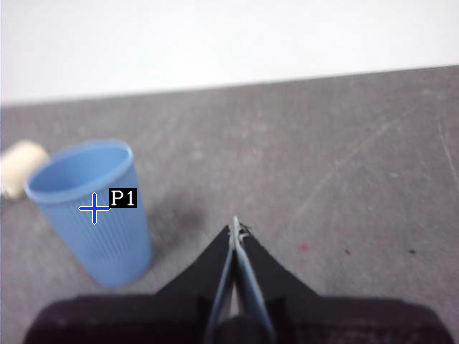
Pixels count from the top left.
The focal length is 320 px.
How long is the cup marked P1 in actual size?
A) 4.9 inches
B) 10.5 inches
A
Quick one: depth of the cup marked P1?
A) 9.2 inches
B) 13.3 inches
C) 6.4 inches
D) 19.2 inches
A
